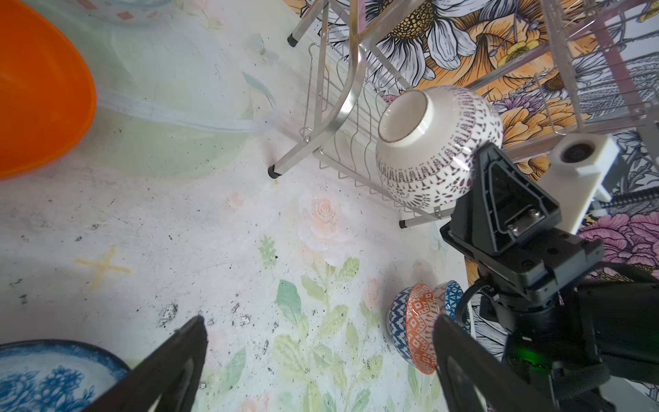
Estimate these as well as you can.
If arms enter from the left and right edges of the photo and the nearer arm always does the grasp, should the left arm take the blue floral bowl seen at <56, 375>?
Yes
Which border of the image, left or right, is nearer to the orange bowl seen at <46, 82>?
Left
